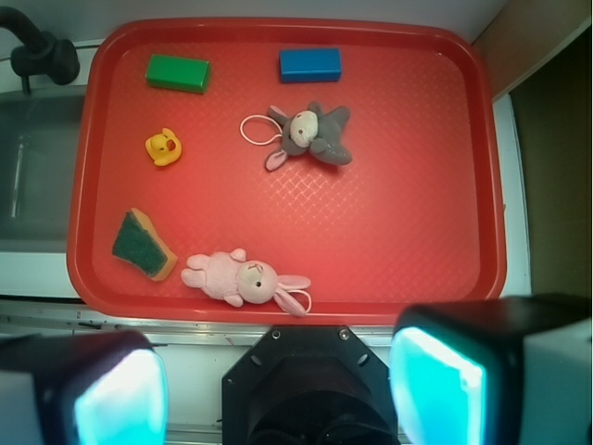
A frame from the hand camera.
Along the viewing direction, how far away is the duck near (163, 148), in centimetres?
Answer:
28 cm
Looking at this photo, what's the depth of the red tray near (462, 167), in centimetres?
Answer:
30 cm
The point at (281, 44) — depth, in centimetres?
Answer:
32 cm
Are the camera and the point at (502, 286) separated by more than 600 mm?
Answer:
No
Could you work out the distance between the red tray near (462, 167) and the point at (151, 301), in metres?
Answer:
0.33 m
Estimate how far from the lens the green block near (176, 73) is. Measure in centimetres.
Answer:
30 cm
